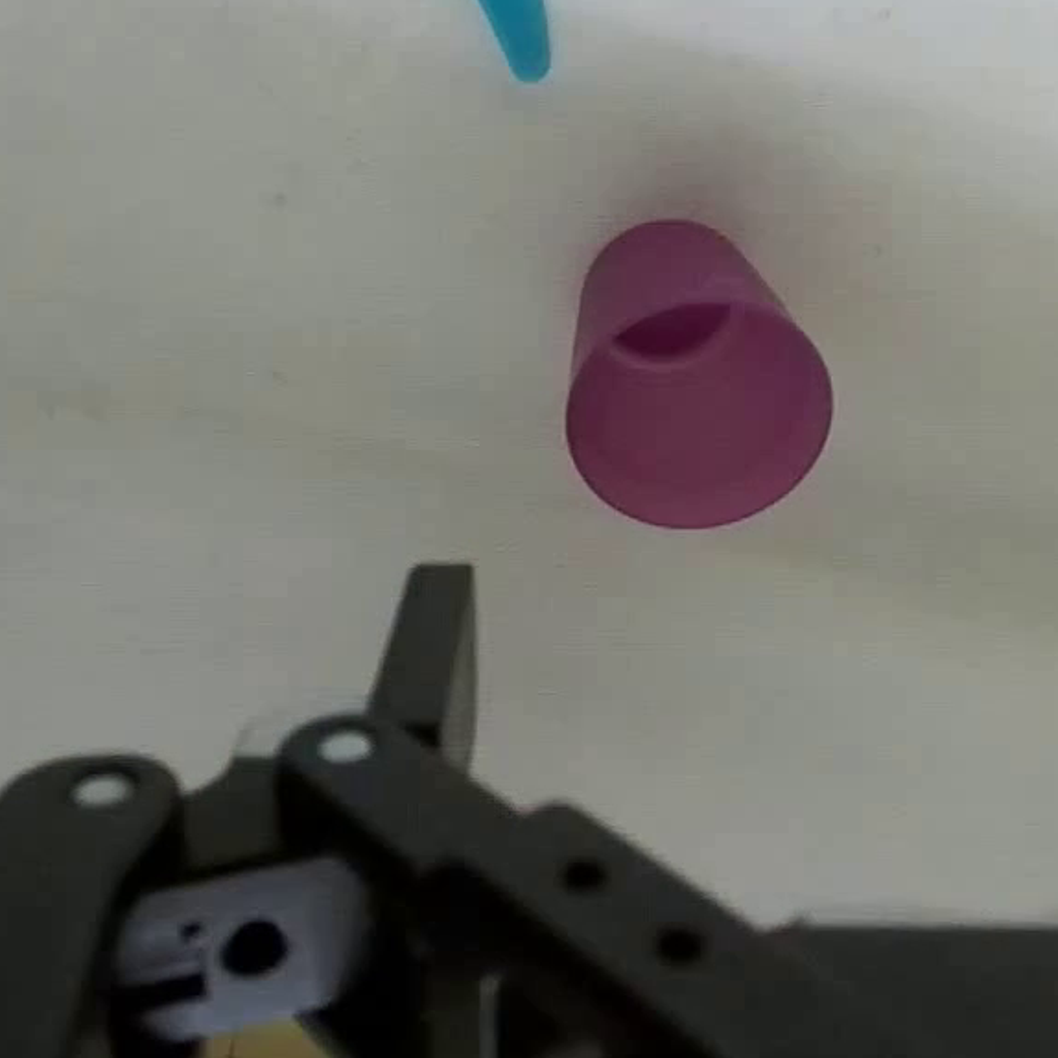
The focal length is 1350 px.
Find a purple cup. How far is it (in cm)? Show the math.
Location: (703, 378)
Edges: (574, 360), (830, 394)
Size in pixels = √((830 − 574)² + (394 − 360)²) = 258 px
Real size ≈ 7.3 cm
Depth = focal length × real size ÷ size in pixels = 1350 × 7.3 ÷ 258 = 38.2 cm
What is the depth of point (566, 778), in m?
0.55
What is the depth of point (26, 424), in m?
0.47
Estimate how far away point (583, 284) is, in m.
0.44
